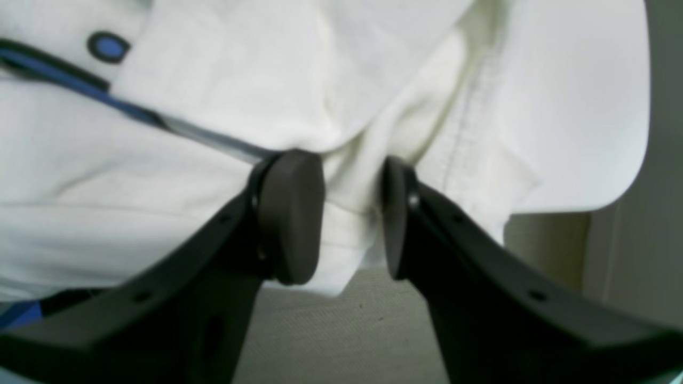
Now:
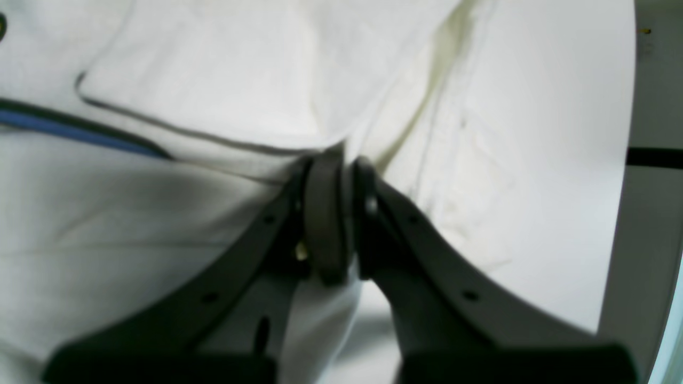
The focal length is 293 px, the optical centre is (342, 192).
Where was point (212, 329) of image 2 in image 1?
on the gripper
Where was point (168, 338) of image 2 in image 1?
on the gripper
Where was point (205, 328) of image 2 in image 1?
on the gripper
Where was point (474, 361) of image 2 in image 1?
on the gripper
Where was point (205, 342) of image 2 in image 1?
on the gripper
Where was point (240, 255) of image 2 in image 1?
on the gripper
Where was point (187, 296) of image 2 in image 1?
on the gripper
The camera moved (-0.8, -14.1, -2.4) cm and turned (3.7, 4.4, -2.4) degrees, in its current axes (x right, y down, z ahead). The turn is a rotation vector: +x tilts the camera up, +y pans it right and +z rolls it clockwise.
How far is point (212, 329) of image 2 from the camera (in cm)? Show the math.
Match in image 1: it moves with the camera, so can't triangulate
Estimated depth ~ 5.2 cm
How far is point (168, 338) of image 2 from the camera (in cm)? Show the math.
Match in image 1: it moves with the camera, so can't triangulate
Estimated depth ~ 4.8 cm
